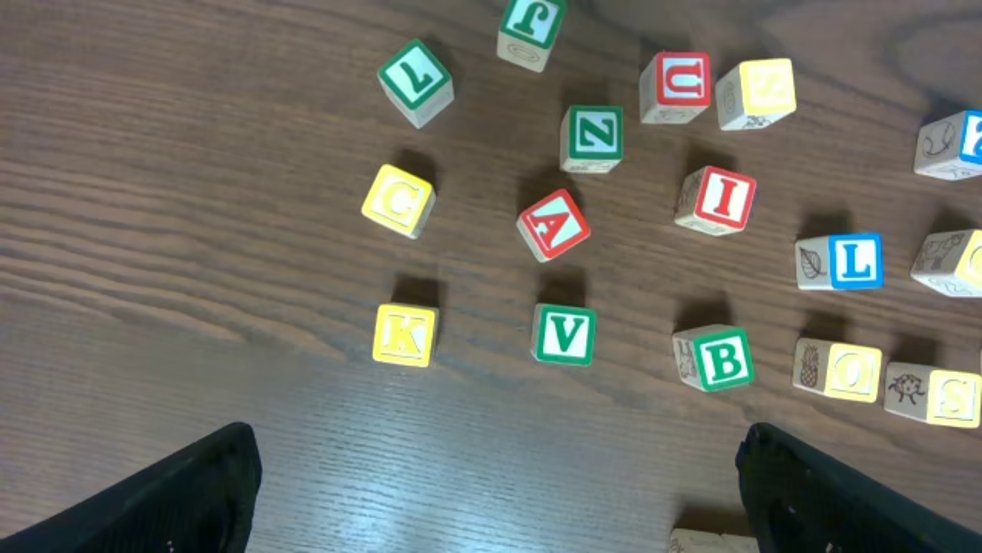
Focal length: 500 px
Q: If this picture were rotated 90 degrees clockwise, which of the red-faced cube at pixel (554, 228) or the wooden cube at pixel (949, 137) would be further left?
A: the red-faced cube
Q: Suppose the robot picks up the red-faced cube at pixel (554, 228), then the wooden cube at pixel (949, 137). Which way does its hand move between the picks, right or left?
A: right
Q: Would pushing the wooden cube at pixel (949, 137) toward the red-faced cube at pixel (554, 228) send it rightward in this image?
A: no
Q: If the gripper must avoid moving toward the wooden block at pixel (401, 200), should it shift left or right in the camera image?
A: right
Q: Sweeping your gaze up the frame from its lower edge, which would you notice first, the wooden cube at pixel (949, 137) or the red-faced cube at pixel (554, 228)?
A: the red-faced cube
